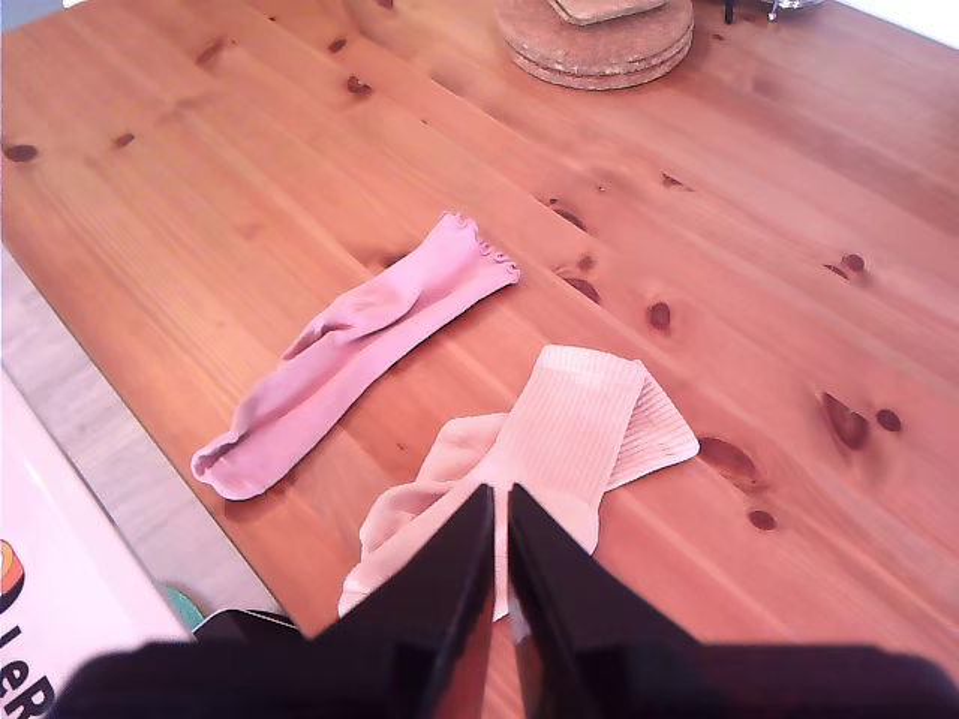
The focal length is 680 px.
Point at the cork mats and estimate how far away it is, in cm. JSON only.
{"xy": [598, 44], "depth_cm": 59.4}
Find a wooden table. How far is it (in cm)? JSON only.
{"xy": [225, 167], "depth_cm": 55.9}
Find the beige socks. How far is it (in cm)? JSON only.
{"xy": [562, 436], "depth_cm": 39.5}
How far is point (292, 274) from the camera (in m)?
0.490
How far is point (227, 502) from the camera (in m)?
0.391
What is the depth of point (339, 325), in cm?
44.8
